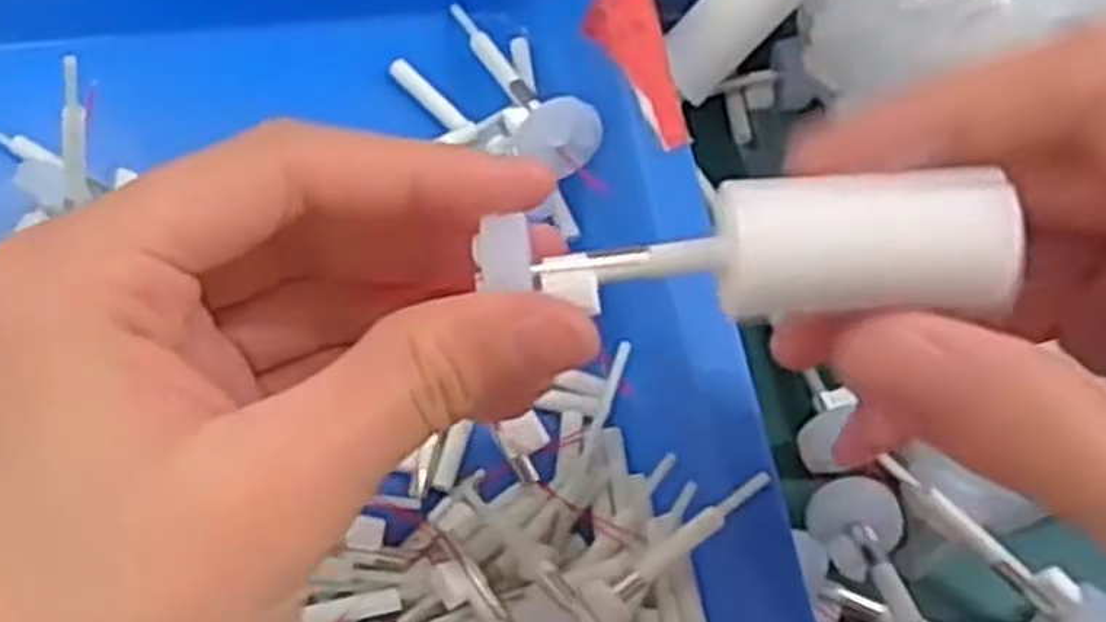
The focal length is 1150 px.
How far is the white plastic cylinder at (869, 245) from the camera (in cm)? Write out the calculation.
Opposite edges: (717, 245), (1025, 241)
Actual size ≈ 4.6 cm
Apparent size = √((1025 − 717)² + (245 − 241)²) = 308 px
Depth = focal length × actual size ÷ apparent size = 1150 × 4.6 ÷ 308 = 17.2 cm
